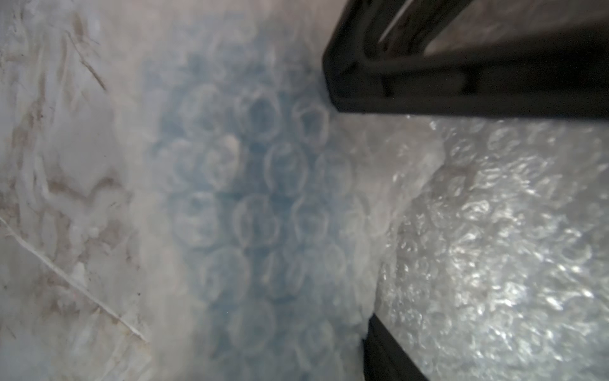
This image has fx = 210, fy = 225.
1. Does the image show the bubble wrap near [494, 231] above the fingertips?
yes
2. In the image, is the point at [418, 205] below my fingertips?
no
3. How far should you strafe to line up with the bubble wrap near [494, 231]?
7.0 centimetres to the right
